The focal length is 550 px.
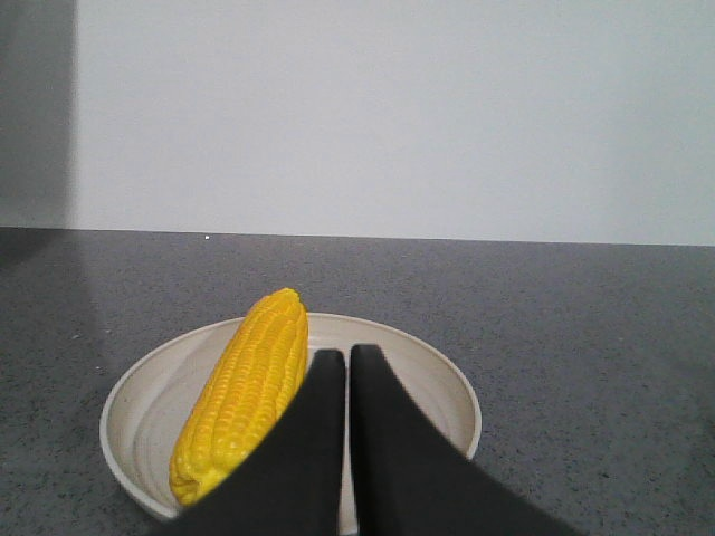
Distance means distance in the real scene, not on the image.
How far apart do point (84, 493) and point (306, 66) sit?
475mm

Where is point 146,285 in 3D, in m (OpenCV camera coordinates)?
(-0.177, 0.040, 0.493)

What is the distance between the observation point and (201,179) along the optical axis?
643 mm

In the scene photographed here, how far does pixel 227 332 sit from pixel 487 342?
19.5cm

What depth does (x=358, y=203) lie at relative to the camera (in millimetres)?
655

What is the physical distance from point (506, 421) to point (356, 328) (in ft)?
0.366

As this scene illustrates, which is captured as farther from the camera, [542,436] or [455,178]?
[455,178]

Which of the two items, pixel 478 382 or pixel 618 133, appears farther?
pixel 618 133

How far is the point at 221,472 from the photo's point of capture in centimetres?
22.8

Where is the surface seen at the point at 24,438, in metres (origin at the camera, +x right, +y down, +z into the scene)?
(-0.169, 0.105, 0.292)

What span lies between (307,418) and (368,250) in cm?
52.1

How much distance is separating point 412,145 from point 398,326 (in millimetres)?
270

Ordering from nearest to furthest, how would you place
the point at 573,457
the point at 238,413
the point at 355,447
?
the point at 355,447, the point at 238,413, the point at 573,457

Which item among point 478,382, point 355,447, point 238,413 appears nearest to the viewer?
point 355,447

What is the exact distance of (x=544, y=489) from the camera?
0.275m

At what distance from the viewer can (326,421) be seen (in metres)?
0.084

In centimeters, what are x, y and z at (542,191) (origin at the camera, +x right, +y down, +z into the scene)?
(23.5, -5.9, 65.6)

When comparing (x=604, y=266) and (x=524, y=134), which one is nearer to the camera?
(x=604, y=266)

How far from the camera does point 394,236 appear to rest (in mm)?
666

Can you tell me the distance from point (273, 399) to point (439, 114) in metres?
0.449

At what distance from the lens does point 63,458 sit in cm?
27.9

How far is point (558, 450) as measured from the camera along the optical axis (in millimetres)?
304

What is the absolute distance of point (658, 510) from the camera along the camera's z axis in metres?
0.264
